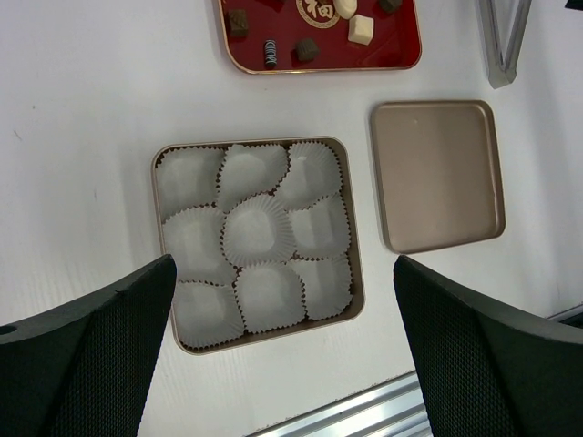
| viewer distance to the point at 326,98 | 405 mm |
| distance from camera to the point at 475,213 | 471 mm |
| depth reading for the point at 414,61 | 425 mm |
